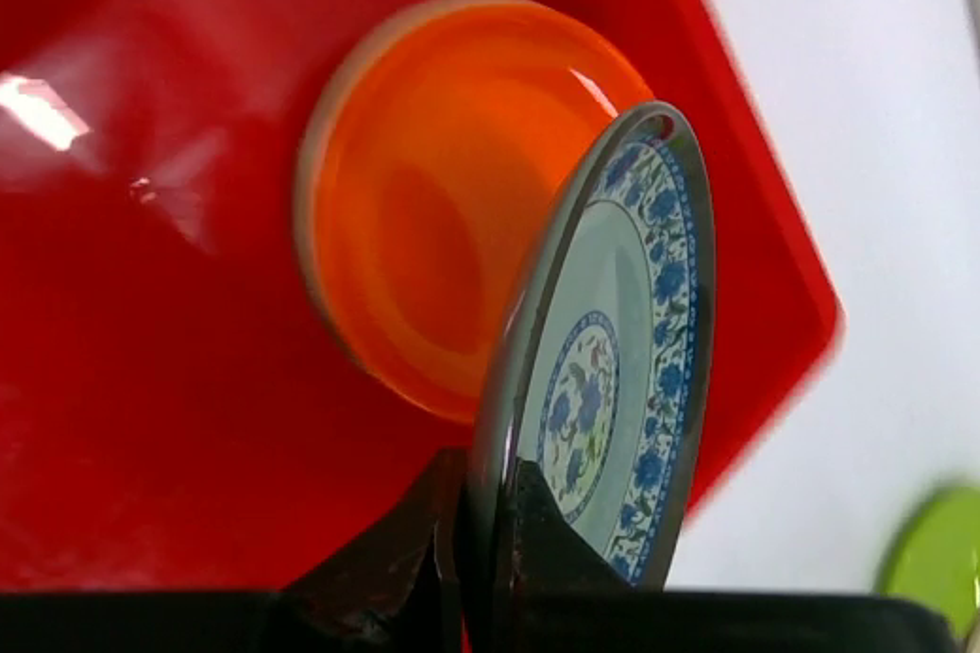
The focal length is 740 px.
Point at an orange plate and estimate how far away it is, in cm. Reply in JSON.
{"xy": [433, 193], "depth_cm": 26.2}
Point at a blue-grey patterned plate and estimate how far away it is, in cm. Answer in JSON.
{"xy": [627, 353], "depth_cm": 20.6}
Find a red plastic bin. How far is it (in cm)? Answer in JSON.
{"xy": [84, 344], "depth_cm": 24.7}
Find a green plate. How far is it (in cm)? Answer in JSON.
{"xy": [943, 561], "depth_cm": 58.0}
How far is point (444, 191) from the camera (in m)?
0.264
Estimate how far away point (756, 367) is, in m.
0.337
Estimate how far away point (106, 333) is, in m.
0.250
